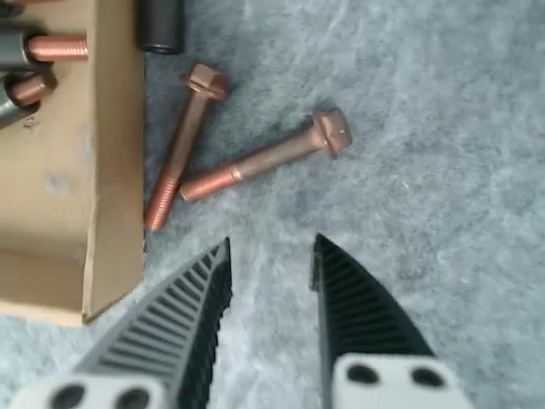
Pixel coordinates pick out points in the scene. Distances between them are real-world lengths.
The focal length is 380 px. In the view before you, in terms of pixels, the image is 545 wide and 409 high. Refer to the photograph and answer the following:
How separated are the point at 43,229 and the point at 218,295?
0.142 meters

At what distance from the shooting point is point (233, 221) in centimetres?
18.0

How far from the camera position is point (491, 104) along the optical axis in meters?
0.148

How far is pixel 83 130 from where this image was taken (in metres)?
0.189

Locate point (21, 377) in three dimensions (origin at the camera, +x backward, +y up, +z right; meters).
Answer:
(-0.234, -0.104, -0.153)

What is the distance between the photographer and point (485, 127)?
150mm

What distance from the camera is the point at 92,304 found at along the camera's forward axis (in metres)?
0.158

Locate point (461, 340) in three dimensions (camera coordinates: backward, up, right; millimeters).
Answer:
(-169, -58, 84)

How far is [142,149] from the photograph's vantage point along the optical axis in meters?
0.182

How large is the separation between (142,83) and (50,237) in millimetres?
99

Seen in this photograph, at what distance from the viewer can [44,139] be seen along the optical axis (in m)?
0.194

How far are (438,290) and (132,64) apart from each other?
0.163 meters

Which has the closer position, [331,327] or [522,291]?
[331,327]

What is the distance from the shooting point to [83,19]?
176 millimetres

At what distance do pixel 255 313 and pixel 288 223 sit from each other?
48mm

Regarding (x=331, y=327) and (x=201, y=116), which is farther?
(x=201, y=116)

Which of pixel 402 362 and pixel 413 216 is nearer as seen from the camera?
pixel 402 362

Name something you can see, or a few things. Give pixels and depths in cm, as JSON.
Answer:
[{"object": "box wall", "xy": [115, 170], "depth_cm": 16.0}, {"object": "loose black sleeve", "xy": [160, 20], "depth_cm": 15.9}]
